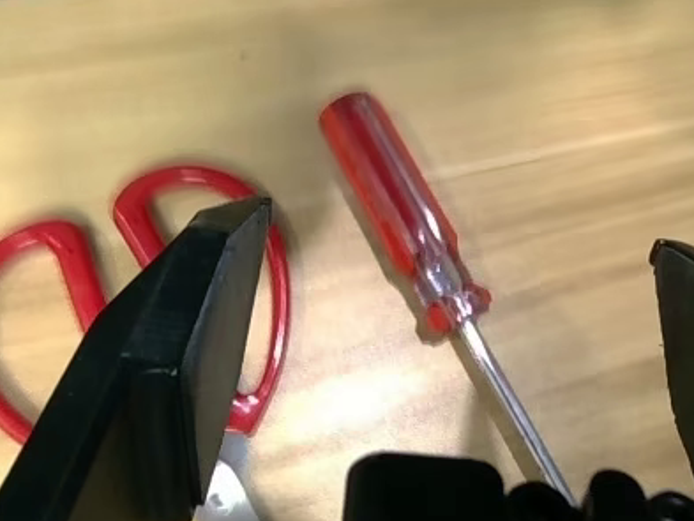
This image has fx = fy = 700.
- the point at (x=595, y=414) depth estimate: 8.7 inches
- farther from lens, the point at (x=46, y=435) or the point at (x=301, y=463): the point at (x=301, y=463)
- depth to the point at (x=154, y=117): 10.3 inches
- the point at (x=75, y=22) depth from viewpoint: 10.5 inches
